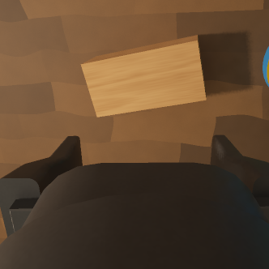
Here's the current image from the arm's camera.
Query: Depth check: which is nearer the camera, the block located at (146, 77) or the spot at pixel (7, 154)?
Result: block located at (146, 77)
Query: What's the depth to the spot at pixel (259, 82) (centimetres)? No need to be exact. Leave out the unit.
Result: 21
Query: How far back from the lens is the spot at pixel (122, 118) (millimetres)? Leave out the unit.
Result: 247
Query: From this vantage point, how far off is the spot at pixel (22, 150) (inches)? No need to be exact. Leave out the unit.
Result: 11
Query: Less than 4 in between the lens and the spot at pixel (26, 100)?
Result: No.
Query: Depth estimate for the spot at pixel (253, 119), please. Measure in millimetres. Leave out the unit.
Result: 223
